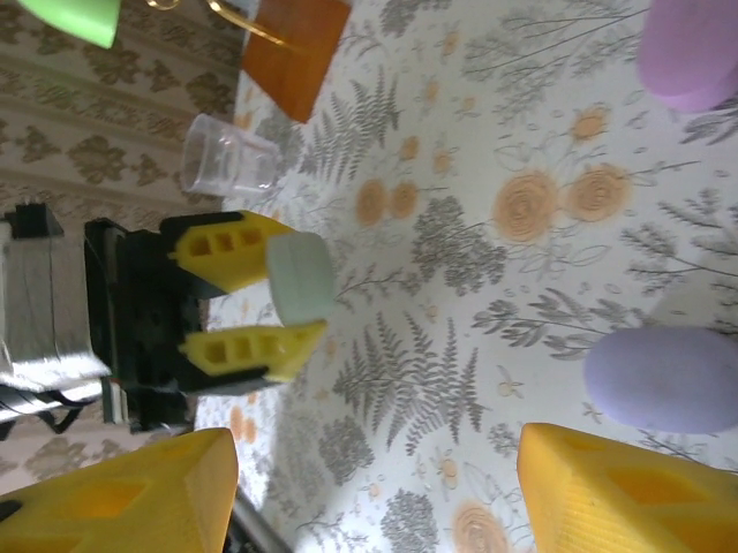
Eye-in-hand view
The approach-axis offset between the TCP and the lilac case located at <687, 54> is 13 centimetres.
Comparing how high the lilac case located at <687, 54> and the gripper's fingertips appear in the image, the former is higher.
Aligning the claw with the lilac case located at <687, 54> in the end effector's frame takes 13 centimetres to the right and 8 centimetres up.
